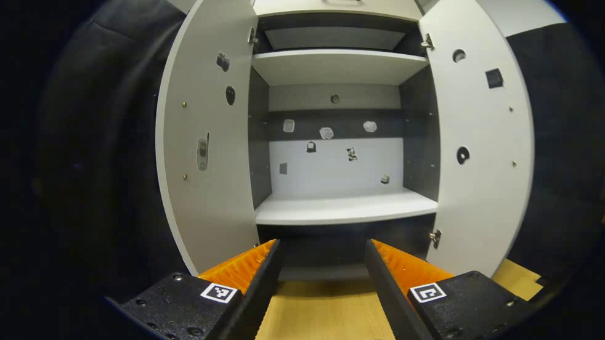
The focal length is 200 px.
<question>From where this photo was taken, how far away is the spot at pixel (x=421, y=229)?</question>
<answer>About 49.5 cm.</answer>
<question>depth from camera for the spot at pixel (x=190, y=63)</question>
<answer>About 19.1 cm.</answer>
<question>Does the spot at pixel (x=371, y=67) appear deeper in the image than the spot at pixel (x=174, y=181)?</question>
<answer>Yes.</answer>
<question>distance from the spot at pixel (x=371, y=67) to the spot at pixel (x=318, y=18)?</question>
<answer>About 23.5 cm.</answer>
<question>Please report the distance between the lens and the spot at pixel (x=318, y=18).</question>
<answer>About 40.1 cm.</answer>
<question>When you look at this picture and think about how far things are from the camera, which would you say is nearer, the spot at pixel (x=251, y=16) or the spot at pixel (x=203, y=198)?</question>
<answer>The spot at pixel (x=203, y=198).</answer>
